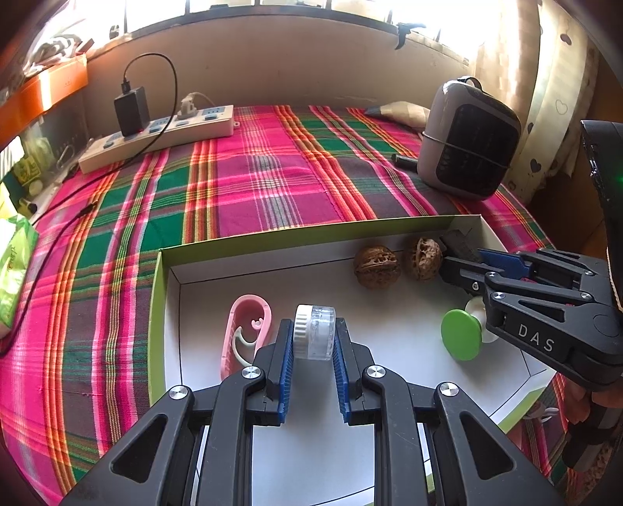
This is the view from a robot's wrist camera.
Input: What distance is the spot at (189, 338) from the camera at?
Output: 117 mm
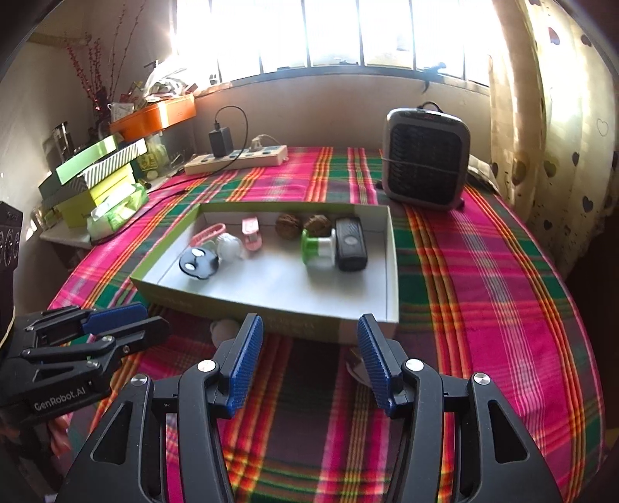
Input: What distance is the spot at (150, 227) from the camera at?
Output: 330 mm
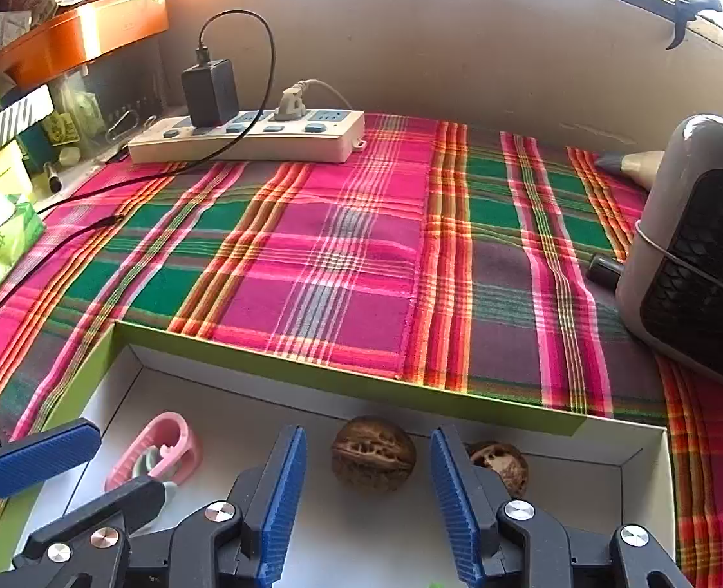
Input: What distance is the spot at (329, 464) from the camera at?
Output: 142 mm
